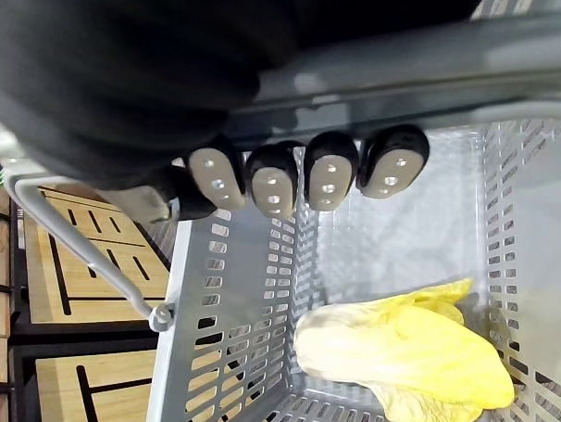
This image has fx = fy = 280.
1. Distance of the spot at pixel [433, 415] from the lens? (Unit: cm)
22.8
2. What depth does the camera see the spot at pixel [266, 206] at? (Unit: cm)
9.4
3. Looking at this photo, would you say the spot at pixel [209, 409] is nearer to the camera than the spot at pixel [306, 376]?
yep
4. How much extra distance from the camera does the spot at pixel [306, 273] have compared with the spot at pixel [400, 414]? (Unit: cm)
9.1
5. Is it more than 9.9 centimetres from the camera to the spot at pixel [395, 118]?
nope
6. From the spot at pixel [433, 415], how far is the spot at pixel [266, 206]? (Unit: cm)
25.4
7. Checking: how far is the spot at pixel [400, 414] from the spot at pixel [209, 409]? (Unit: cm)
16.5
